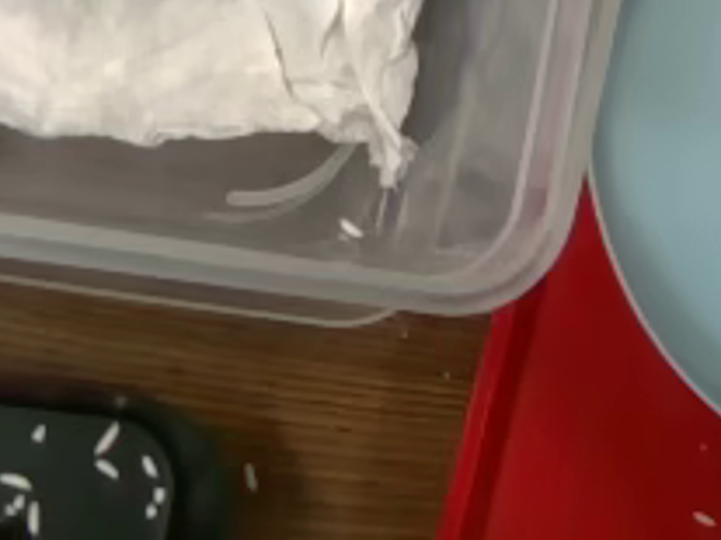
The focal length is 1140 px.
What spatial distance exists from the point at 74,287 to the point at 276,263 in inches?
4.08

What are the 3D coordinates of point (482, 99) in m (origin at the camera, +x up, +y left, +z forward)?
(0.036, -0.026, 0.237)

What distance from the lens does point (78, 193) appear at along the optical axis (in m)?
0.261

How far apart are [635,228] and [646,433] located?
53 millimetres

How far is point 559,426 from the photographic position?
28.1 cm

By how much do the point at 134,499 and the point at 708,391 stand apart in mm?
136

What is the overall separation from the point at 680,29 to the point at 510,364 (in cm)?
9.9

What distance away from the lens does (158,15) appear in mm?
248

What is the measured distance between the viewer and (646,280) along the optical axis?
28.2 centimetres

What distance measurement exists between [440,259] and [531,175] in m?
0.020

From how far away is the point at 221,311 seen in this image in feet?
0.894

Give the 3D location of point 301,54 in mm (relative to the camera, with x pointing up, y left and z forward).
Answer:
(47, 12, 249)

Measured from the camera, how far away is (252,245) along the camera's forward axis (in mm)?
267

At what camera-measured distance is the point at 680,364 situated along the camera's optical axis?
0.275 metres

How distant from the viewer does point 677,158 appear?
0.939 ft

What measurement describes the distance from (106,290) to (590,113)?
0.429 ft

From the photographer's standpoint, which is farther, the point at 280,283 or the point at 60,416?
the point at 60,416

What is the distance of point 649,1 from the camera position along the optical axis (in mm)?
286

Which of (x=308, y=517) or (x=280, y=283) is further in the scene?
(x=308, y=517)

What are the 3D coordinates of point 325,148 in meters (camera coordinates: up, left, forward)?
(0.028, 0.007, 0.267)
